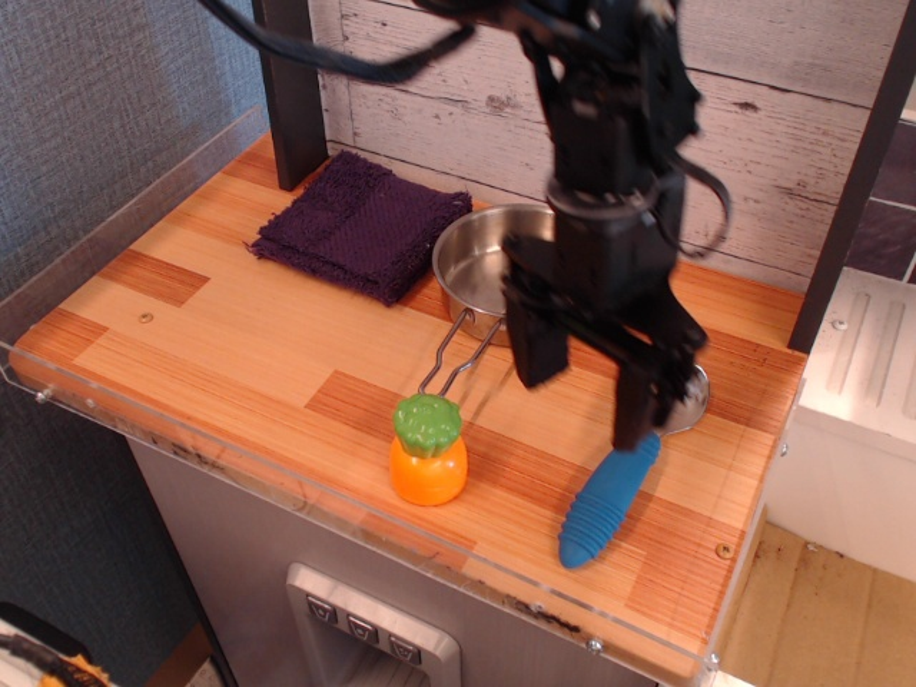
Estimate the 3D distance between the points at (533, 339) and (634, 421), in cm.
6.1
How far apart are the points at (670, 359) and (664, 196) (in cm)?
6.1
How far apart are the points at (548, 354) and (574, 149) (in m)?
0.118
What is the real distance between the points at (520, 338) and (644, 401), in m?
0.068
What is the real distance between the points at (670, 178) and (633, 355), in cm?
6.9
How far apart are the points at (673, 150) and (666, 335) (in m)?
0.066
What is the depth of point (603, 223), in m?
0.308
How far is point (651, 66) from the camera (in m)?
0.268
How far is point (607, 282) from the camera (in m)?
0.324
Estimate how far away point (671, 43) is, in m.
0.274
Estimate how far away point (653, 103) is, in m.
0.278
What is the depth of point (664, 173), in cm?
32.2
